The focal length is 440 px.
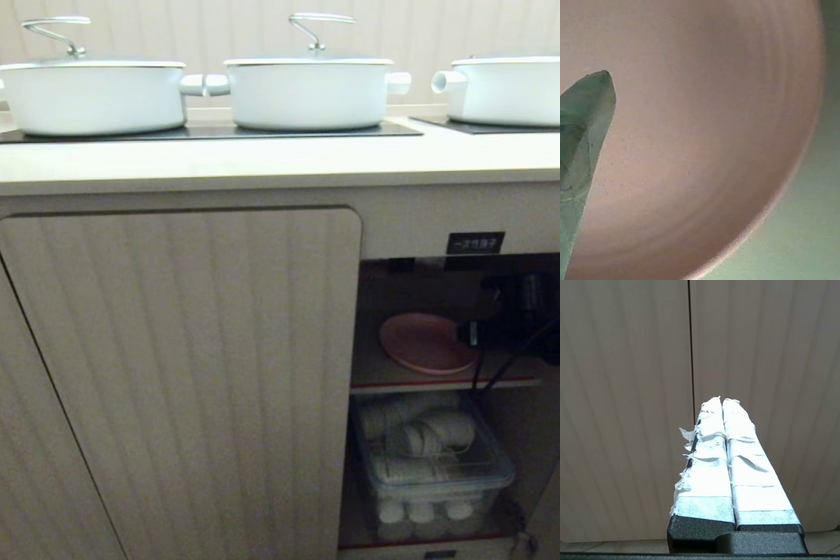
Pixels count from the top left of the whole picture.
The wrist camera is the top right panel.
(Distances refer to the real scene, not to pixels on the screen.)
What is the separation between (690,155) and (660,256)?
0.139 feet

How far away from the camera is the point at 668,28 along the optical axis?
0.671ft

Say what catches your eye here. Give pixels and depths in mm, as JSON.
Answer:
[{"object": "pink dish", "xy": [576, 31], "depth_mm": 210}]

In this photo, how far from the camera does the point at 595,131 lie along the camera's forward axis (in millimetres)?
112

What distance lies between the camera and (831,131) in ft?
0.62

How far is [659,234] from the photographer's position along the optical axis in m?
0.18

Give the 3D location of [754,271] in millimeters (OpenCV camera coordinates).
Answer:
(23, 53, 181)

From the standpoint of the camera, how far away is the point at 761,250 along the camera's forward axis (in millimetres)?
182

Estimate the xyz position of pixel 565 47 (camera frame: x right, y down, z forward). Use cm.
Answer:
(-6.2, -4.3, 21.0)

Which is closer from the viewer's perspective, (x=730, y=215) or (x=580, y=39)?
(x=730, y=215)

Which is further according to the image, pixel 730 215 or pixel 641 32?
pixel 641 32

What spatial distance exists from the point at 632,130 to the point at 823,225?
91 millimetres

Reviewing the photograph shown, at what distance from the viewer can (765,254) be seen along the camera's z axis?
18.2cm

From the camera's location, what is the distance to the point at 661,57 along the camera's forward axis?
0.665 ft

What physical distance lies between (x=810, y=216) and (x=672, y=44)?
98 millimetres

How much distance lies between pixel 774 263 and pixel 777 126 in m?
0.06

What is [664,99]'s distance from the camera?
0.652 feet
